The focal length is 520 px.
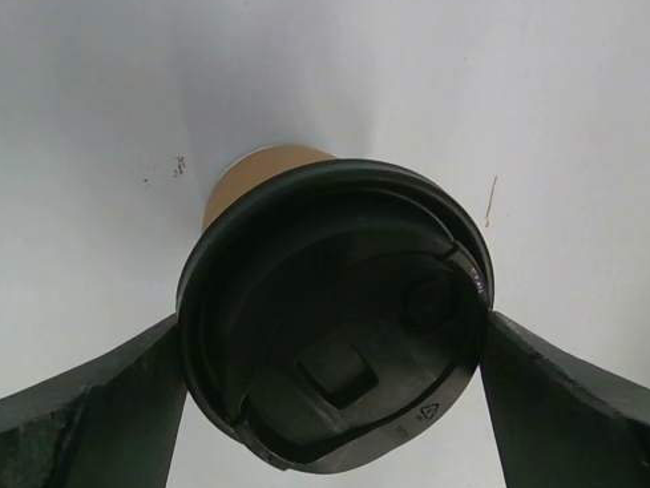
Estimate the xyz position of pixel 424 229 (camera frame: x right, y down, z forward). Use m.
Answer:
(0.023, -0.003, 0.120)

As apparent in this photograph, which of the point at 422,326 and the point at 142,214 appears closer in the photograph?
the point at 422,326

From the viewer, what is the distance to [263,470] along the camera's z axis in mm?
275

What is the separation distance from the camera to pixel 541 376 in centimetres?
10.0

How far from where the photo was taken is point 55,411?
0.080 metres

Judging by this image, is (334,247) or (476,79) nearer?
(334,247)

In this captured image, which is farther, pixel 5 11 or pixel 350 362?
pixel 5 11

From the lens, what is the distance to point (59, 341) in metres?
0.221

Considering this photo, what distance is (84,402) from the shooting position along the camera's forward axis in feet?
0.284

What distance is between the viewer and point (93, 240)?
0.208 metres

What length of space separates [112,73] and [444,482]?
283mm

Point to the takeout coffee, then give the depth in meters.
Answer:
(335, 298), 0.118 meters

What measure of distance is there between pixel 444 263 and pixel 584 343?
0.212m

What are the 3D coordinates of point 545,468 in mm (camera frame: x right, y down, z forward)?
(43, 44, 98)

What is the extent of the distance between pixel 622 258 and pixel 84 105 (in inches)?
10.39

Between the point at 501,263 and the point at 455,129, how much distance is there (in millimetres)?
74

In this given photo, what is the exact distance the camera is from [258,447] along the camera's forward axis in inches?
4.97

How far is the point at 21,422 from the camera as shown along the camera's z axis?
2.93 inches
